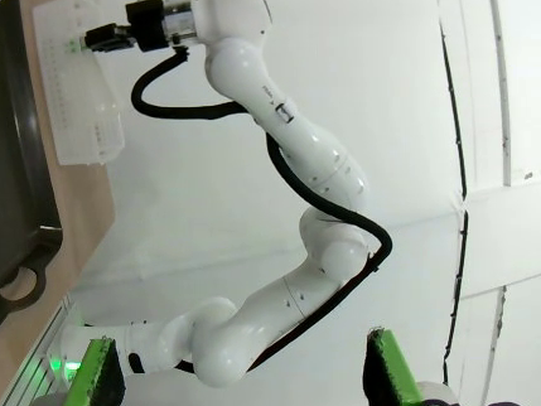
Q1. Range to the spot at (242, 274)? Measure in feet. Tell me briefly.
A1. 5.7 feet or so.

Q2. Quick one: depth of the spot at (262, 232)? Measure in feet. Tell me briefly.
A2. Close to 5.6 feet.

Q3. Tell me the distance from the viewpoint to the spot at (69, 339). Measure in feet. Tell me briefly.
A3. Estimated at 3.0 feet.

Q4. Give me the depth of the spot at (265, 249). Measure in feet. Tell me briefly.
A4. Around 5.6 feet.

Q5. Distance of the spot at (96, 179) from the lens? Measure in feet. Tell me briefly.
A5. About 2.9 feet.

